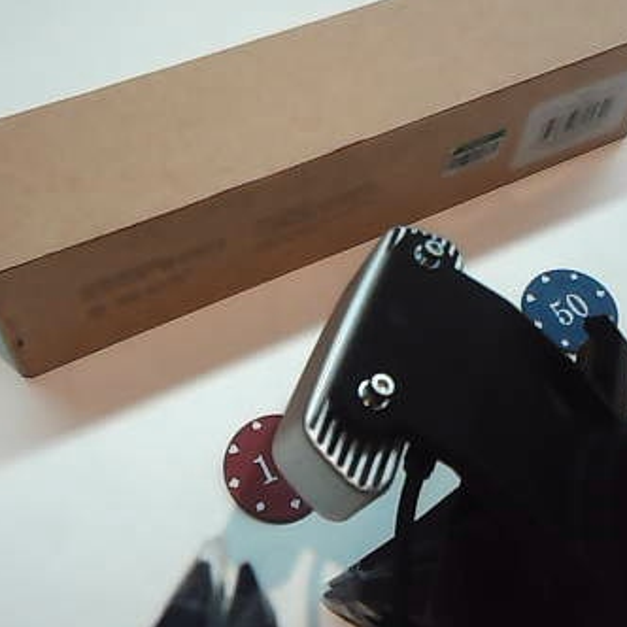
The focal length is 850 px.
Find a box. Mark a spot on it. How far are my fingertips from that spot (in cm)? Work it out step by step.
Where the fingertips would meet: at (219, 599), depth ≈ 9.5 cm
Box: at (118, 206), depth ≈ 28.6 cm
Forward = object depth − fingertip depth = 28.6 − 9.5 = 19.1 cm
Right of the fingertips ≈ -5.2 cm
Down from the fingertips ≈ -5.4 cm
Straight-line distance = √(forward² + right² + down²) = √(19.1² + (-5.2)² + (-5.4)²) = 20.5 cm
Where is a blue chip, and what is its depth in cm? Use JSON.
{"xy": [561, 299], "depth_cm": 35.2}
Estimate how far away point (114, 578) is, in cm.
28.4
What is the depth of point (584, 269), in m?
0.362
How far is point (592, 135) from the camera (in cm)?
38.6
